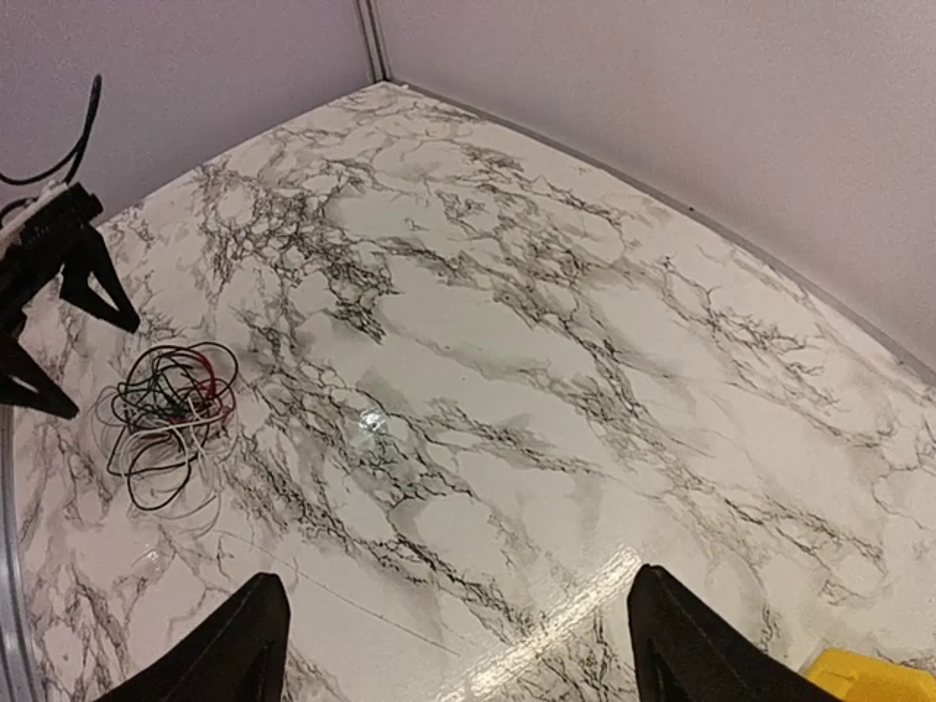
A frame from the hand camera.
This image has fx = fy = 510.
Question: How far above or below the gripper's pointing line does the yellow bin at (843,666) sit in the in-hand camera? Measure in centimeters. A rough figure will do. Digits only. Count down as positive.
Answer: 13

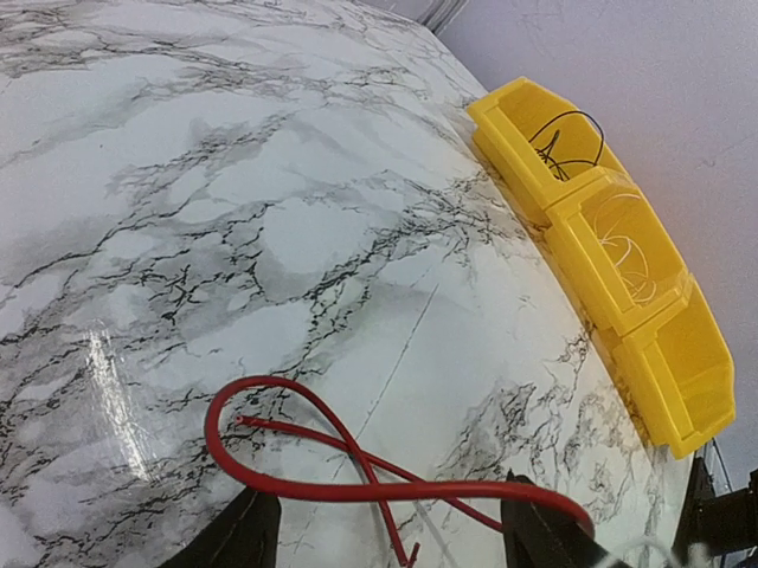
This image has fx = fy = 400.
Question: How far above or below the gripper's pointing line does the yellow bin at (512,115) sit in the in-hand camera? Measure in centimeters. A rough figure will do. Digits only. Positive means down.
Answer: -10

